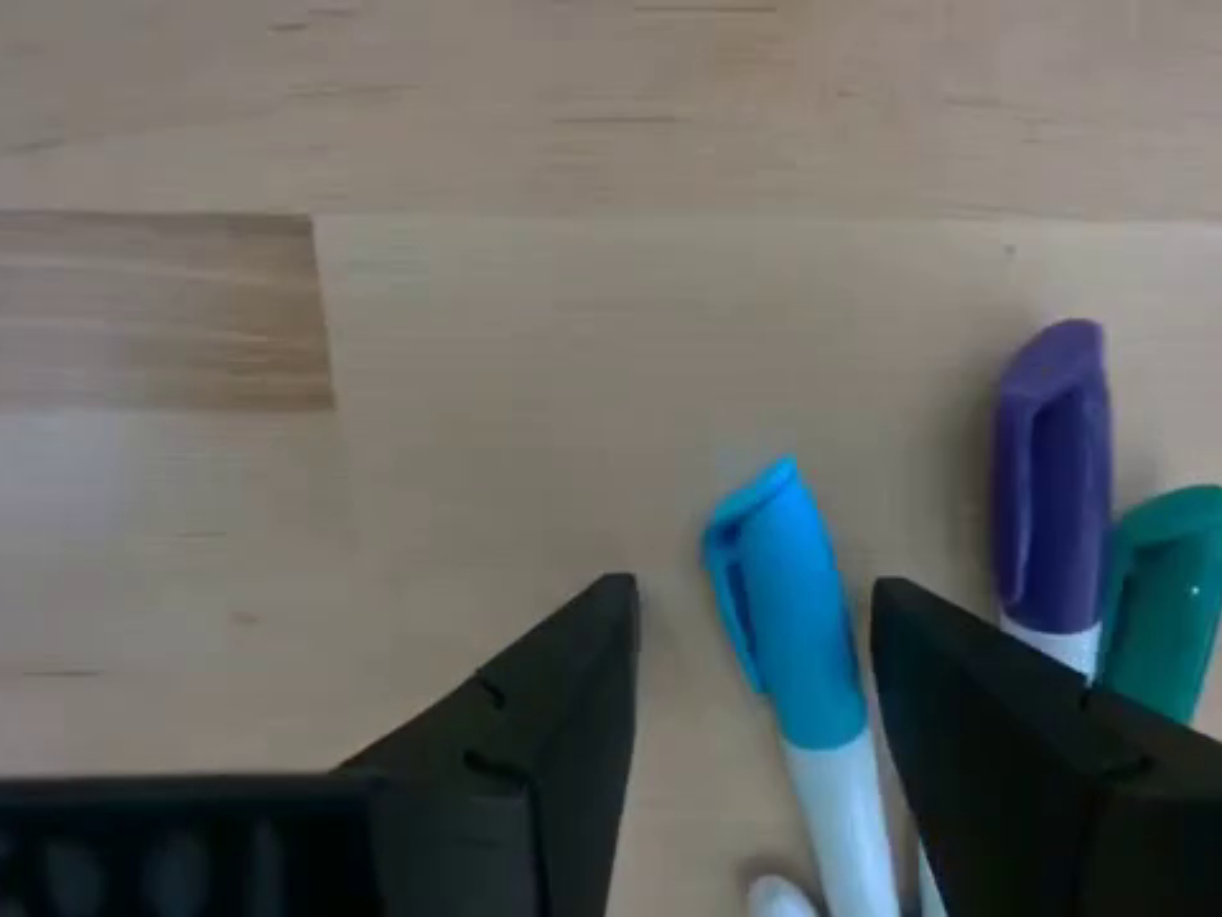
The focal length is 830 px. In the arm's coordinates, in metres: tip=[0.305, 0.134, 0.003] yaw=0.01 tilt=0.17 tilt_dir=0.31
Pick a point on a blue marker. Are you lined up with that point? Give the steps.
Blue marker: pixel (780, 612)
Going straight down, the gripper lands at: (758, 609)
Error right in the picture ~ 0.001 m
Error up in the picture ~ 0.004 m
Picture right, in the arm's axes = (cos(yaw), sin(yaw)) = (cos(0.01), sin(0.01)) = (1.000, 0.010)
Picture up, in the arm's axes = (-sin(yaw), cos(yaw)) = (-0.010, 1.000)
Move = error right * picture right + error up * picture up = 0.001 * (1.000, 0.010) + 0.004 * (-0.010, 1.000) = (0.001, 0.004) m
Goal = tip + move = (0.305, 0.134) + (0.001, 0.004) = (0.306, 0.138) m
Distance to move = sqrt(0.001**2 + 0.004**2) = 0.004 m
Lined up (within 0.02 m)? 0.004 < 0.02, so yes
